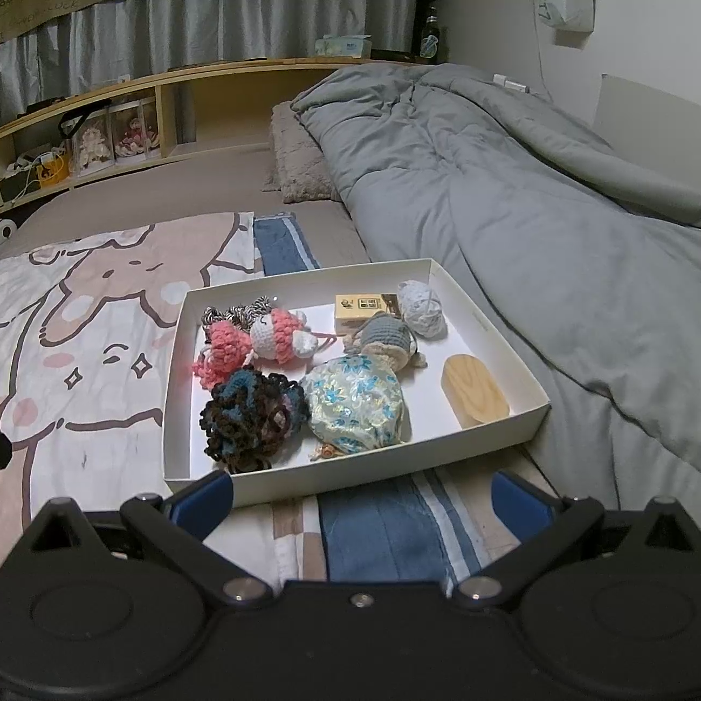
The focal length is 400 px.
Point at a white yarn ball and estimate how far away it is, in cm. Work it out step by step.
Location: (418, 300)
Edges: (402, 314), (440, 304)
Size in the image = sqrt((440 - 402)^2 + (314 - 304)^2) = 39 px
Real size ≈ 4.5 cm
Distance from the camera = focal length * real size / size in the image = 400 * 4.5 / 39 = 46.2 cm
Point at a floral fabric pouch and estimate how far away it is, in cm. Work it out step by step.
Location: (355, 400)
Edges: (311, 412), (402, 394)
Size in the image = sqrt((402 - 311)^2 + (412 - 394)^2) = 93 px
Real size ≈ 7.8 cm
Distance from the camera = focal length * real size / size in the image = 400 * 7.8 / 93 = 33.5 cm
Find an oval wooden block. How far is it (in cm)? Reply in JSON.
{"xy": [475, 398], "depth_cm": 35.5}
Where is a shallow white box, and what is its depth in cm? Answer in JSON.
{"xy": [301, 480], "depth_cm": 28.4}
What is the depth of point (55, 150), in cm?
89.9
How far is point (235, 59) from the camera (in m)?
1.067
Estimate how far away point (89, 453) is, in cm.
31.5
